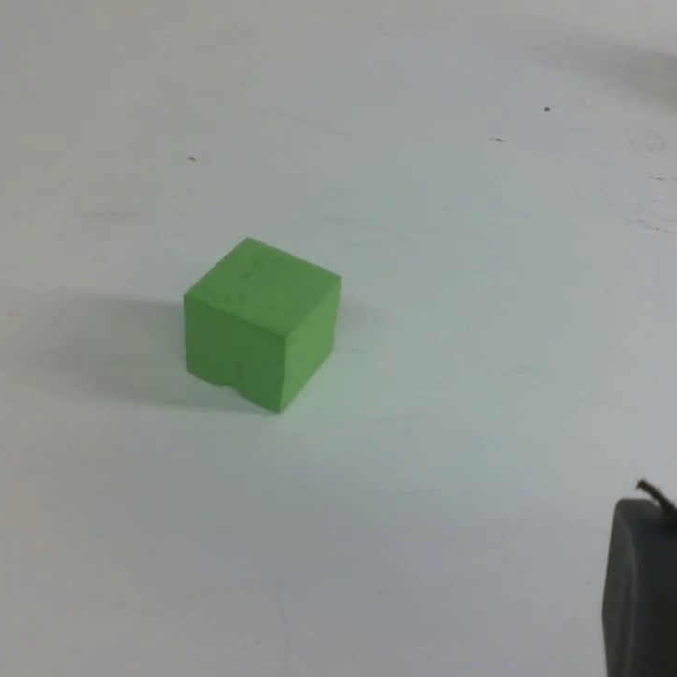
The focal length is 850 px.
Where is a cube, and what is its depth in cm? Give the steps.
Pixel: (259, 307)
Opposite edges: (229, 386), (289, 254)
Size in pixels = √((289 − 229)² + (386 − 254)²) = 145 px
Actual size ≈ 4.6 cm
Distance = focal length × actual size / size in pixels = 850 × 4.6 / 145 = 27.0 cm
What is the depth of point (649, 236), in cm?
37.8
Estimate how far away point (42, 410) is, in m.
0.255
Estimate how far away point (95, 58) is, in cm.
40.6
